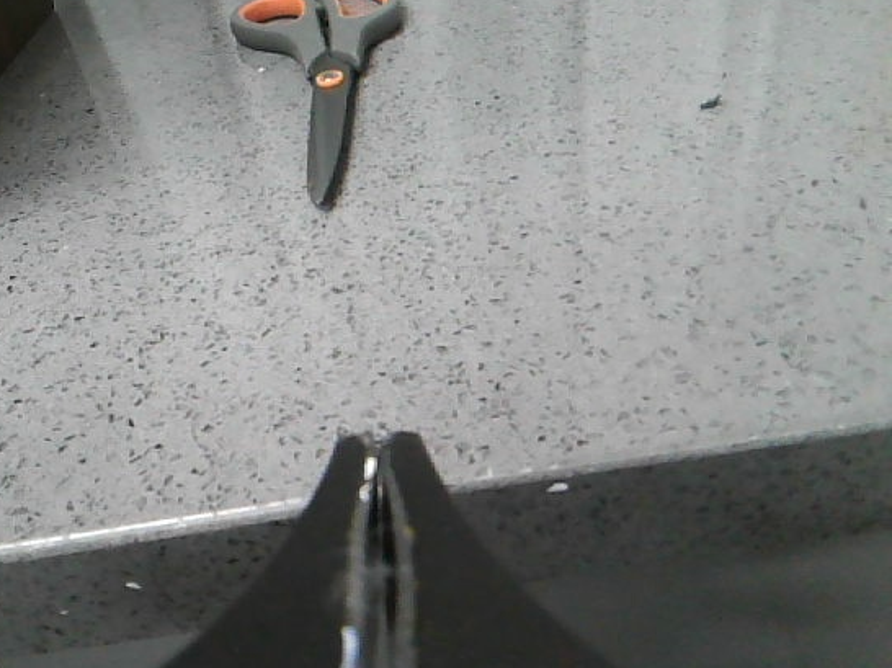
the scissors near <322, 49> lateral offset from jaws: Left 0.02 meters.
